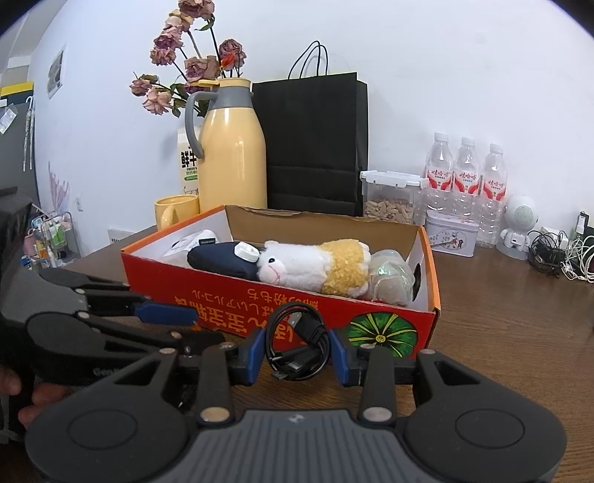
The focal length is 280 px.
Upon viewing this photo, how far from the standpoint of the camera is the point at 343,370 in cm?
9.4

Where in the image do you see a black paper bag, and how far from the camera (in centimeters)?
[316,141], 52.0 centimeters

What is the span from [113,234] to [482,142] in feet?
4.95

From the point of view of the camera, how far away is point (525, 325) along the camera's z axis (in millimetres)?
259

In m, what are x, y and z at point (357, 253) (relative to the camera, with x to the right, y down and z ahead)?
(0.060, -0.015, 0.273)

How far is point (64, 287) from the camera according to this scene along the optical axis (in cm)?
14.7

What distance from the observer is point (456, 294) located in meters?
0.34

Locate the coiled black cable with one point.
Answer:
(301, 346)

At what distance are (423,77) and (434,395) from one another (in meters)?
0.65

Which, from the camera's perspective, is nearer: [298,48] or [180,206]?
[180,206]

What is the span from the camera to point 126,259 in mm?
274

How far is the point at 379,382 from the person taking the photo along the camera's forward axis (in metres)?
0.07

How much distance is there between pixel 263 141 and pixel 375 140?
0.26 meters

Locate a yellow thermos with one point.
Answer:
(232,149)

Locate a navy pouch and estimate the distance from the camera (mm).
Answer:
(219,262), 270 mm

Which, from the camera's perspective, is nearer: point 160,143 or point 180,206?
point 180,206

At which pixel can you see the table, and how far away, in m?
(501,334), 0.249 m

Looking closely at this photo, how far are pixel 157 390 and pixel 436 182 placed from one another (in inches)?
23.01

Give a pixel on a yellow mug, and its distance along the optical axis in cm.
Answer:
(175, 210), 48.4 cm

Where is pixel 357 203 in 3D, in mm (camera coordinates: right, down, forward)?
(120, -129, 537)

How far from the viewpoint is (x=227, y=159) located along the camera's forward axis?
1.522 ft

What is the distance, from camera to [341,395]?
198mm

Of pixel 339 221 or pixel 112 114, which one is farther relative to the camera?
pixel 112 114
